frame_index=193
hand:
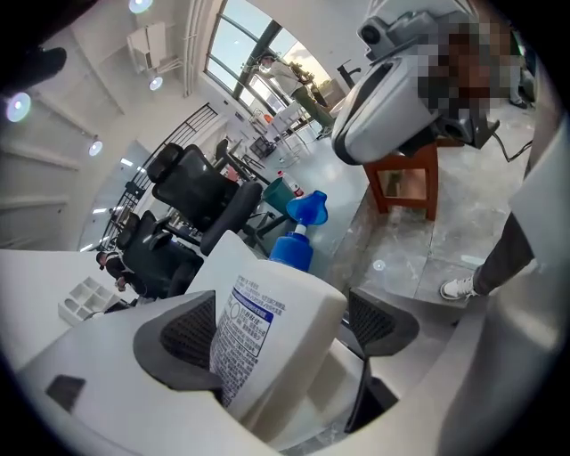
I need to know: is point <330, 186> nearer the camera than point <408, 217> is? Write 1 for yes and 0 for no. 0
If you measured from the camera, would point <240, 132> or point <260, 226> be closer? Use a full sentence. Weighing point <240, 132> against point <260, 226> for camera distance, the nearer is point <260, 226>.
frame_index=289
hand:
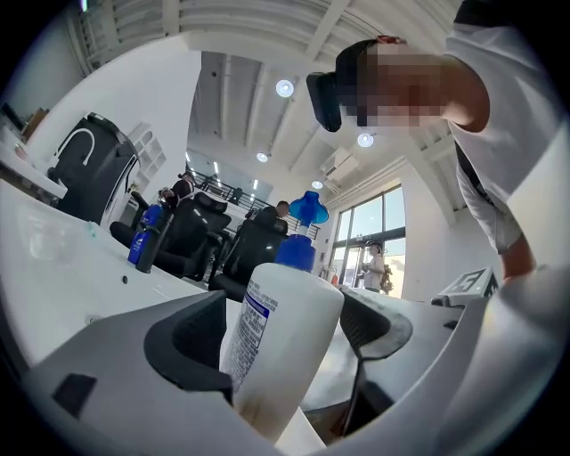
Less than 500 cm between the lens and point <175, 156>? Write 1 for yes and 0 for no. 1
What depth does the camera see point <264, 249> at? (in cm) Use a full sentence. In camera coordinates, point <264, 249> has a depth of 122.9 cm.
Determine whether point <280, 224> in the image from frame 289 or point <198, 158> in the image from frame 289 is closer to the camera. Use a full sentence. In the depth comparison of point <280, 224> in the image from frame 289 and point <198, 158> in the image from frame 289, the closer one is point <280, 224> in the image from frame 289.
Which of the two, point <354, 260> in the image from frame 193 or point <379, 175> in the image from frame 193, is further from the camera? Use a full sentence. Measured from the camera, the farther of point <354, 260> in the image from frame 193 and point <379, 175> in the image from frame 193 is point <354, 260> in the image from frame 193.
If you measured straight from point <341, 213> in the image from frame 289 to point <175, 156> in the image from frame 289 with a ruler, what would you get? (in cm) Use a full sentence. Measured point to point, point <341, 213> in the image from frame 289 and point <175, 156> in the image from frame 289 are 743.4 cm apart.
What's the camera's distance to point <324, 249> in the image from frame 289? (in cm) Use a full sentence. Seen from the camera, point <324, 249> in the image from frame 289 lies at a depth of 655.9 cm.
